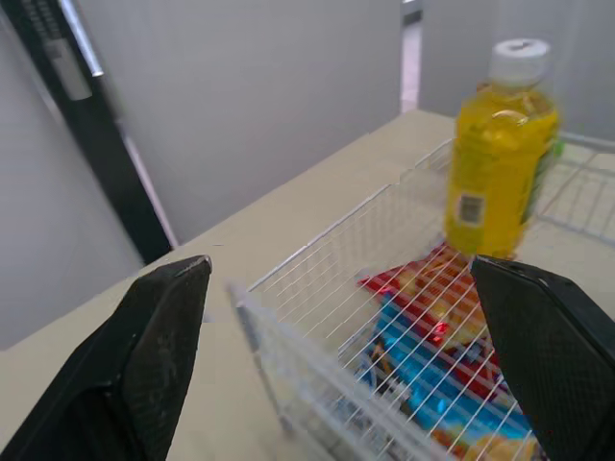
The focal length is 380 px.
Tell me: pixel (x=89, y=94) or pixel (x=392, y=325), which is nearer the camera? Pixel (x=392, y=325)
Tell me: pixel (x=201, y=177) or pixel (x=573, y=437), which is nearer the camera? Pixel (x=573, y=437)
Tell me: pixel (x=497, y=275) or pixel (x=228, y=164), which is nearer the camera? Pixel (x=497, y=275)
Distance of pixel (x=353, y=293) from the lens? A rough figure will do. 0.45 m
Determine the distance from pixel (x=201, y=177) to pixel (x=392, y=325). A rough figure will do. 0.53 m
